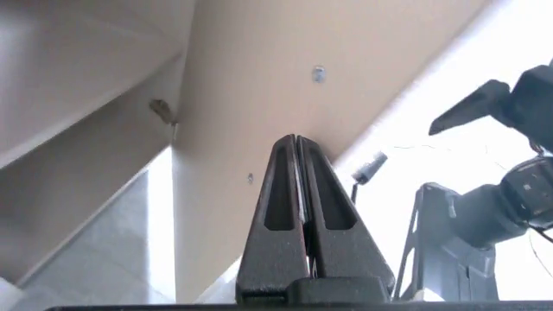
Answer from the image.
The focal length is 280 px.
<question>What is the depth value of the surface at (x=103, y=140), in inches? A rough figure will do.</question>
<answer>25 inches</answer>
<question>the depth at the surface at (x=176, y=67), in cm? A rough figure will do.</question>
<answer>53 centimetres</answer>
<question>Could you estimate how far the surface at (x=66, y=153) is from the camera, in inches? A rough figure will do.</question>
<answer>23 inches</answer>
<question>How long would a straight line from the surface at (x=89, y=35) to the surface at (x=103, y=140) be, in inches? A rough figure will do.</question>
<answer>11 inches</answer>
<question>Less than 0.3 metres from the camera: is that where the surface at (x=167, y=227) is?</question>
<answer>nope</answer>
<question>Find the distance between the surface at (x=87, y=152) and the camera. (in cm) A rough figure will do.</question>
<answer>61 centimetres</answer>
